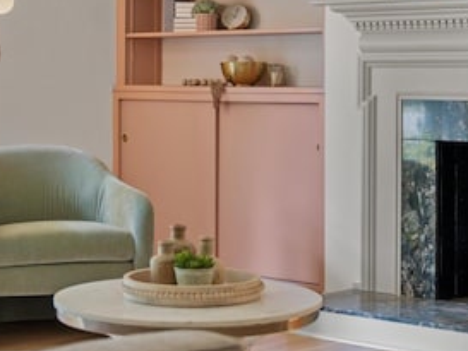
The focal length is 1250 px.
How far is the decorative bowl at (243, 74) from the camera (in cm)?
663.3
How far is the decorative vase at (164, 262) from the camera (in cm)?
378.5
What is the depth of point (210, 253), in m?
3.780
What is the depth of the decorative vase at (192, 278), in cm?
365.2
